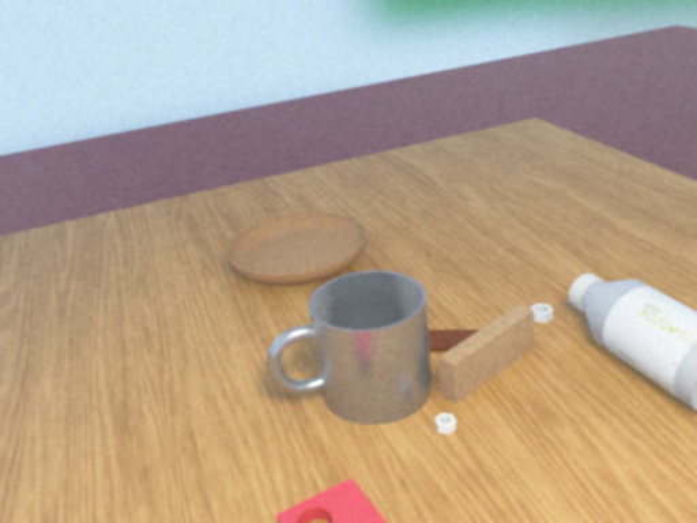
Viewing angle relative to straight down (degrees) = 63
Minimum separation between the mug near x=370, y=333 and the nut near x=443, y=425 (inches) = 0.8
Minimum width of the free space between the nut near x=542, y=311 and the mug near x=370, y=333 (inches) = 4.4
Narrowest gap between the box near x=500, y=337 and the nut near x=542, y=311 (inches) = 1.3
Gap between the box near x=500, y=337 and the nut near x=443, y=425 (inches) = 0.7
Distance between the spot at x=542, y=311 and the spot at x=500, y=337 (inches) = 3.8
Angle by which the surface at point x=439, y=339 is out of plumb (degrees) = 90
